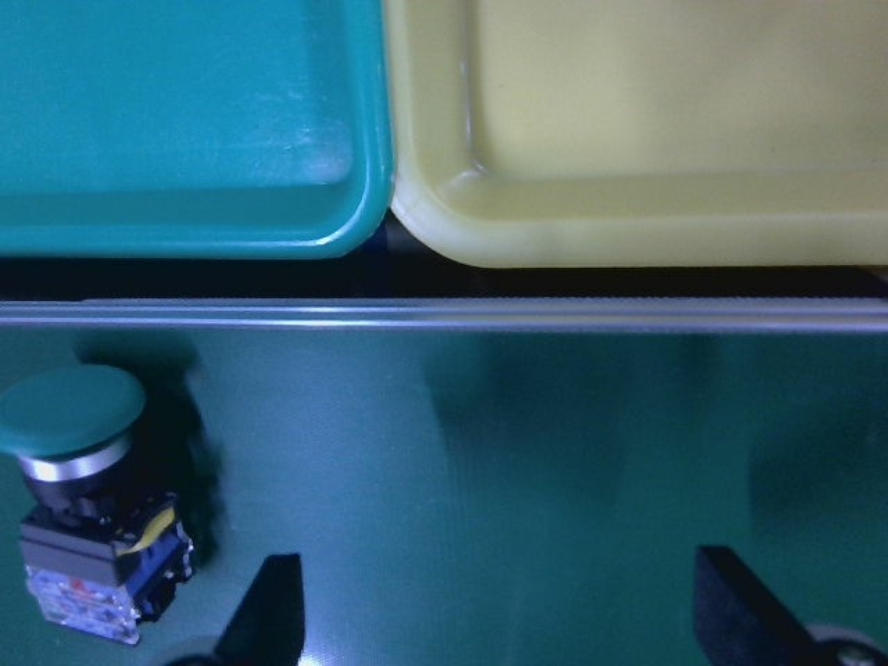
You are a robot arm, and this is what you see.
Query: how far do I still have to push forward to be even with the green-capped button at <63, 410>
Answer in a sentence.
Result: The approach-axis offset between the TCP and the green-capped button at <63, 410> is 2.3cm.
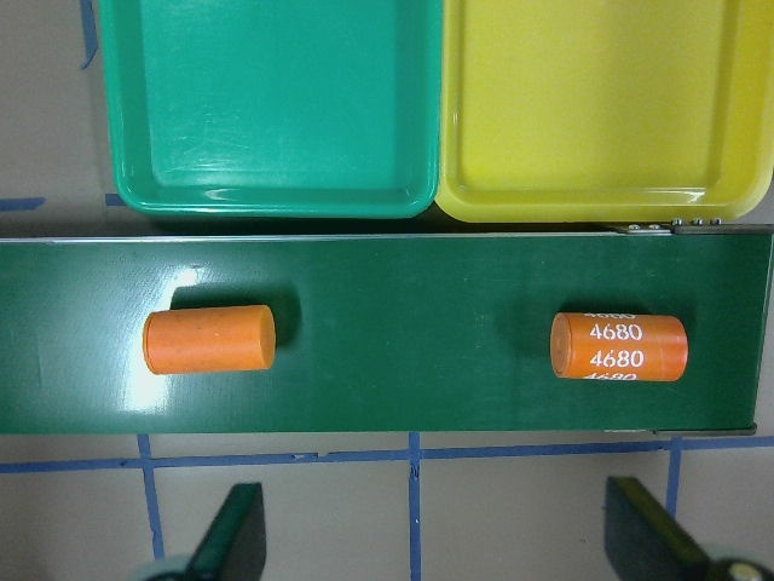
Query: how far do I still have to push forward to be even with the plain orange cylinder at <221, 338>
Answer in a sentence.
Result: The approach-axis offset between the TCP and the plain orange cylinder at <221, 338> is 22.8cm.
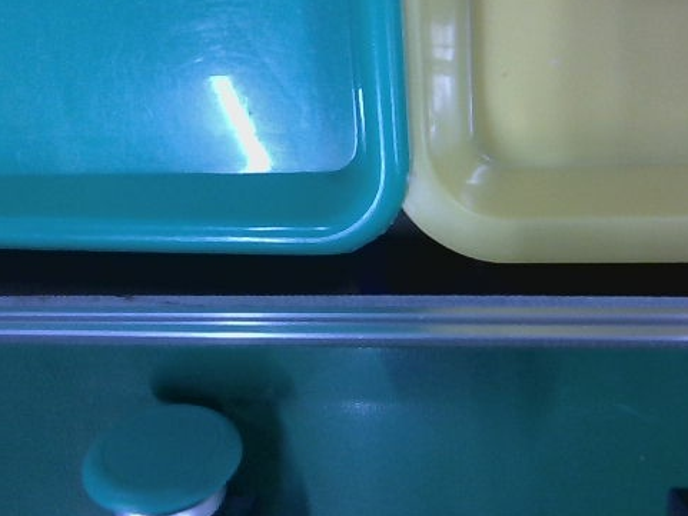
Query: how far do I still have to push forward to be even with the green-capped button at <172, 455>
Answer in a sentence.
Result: The approach-axis offset between the TCP and the green-capped button at <172, 455> is 3.0cm.
